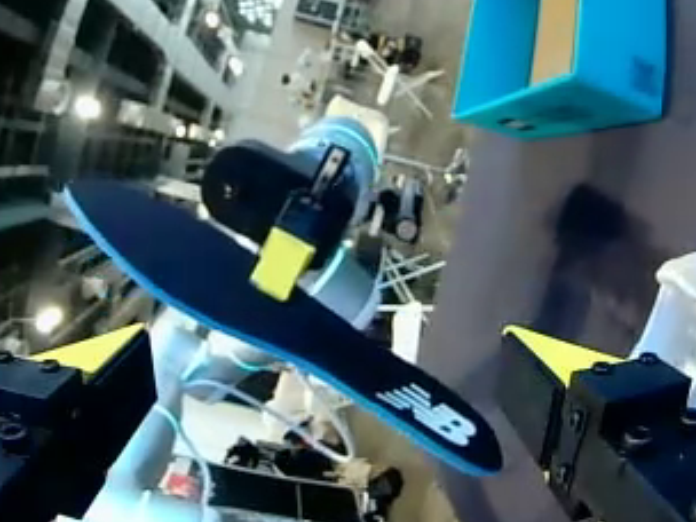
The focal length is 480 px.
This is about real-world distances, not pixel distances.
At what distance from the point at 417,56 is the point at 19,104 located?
5.15 m

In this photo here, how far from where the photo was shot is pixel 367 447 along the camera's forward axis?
3.62m

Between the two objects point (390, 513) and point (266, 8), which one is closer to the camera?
point (390, 513)

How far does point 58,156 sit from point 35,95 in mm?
1215

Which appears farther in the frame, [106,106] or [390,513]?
[106,106]

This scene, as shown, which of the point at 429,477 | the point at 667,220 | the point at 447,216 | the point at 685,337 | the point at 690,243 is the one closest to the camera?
the point at 685,337

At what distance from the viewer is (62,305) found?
6673mm

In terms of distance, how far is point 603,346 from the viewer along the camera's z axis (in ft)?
1.68

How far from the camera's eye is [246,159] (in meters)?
0.34

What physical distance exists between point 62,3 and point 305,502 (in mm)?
6260

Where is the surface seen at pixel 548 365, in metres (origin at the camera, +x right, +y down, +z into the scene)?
(0.039, 0.022, 0.089)

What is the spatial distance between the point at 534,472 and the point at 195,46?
785.9cm

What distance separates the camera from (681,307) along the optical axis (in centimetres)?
33.6

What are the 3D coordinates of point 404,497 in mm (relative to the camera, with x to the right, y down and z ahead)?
(350, 1491, 2736)

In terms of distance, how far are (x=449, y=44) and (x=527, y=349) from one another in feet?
13.95

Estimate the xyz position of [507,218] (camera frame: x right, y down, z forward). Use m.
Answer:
(0.281, -0.067, 0.820)

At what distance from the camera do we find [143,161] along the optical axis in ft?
23.80

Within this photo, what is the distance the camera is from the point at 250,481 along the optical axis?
3024 mm

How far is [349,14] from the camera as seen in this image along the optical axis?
637.9 cm

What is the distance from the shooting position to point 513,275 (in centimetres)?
76.3

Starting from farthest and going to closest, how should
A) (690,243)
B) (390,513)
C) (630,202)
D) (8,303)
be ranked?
(8,303) > (390,513) > (630,202) > (690,243)

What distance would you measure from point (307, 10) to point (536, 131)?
6725mm

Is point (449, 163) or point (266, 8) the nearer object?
point (449, 163)
